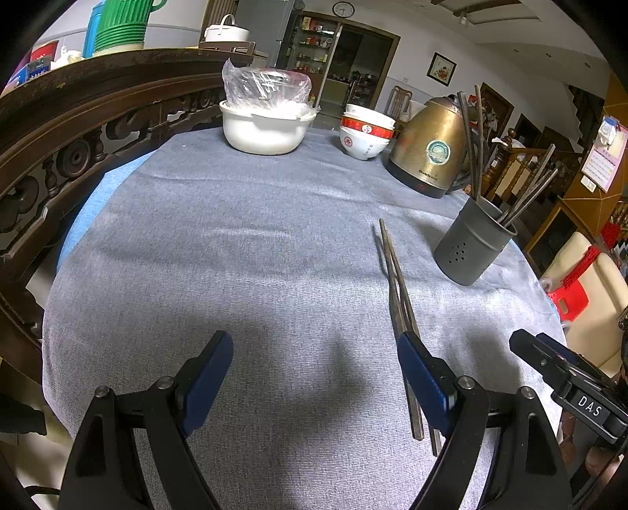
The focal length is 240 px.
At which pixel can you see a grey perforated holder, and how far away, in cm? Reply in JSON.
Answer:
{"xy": [475, 245], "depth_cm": 23.3}

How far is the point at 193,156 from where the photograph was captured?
33.0 centimetres

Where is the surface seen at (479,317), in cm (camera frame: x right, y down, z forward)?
(20.1, 5.8, 23.8)

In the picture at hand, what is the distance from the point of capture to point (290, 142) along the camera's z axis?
1.244 ft

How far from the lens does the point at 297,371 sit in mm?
156

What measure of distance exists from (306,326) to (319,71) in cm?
468.0

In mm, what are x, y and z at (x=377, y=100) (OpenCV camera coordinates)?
(1163, -3050, 3463)

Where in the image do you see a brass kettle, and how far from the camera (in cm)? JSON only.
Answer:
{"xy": [429, 151], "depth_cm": 39.0}

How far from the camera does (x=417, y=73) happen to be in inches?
115.31

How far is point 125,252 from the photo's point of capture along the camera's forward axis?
0.177 meters

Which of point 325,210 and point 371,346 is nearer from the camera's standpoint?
point 371,346

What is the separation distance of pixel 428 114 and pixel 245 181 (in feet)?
1.239

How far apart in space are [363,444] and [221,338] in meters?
0.118

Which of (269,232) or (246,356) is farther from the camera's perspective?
(269,232)

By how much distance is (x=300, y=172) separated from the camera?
1.181ft

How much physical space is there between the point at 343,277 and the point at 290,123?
10.70 inches

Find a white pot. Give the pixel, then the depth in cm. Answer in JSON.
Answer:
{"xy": [263, 128], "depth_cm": 33.1}

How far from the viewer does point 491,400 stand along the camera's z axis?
58mm

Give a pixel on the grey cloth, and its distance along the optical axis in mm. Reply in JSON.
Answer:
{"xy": [243, 275], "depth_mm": 199}

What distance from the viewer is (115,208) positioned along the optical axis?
0.207m

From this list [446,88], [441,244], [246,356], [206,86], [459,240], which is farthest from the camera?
[446,88]
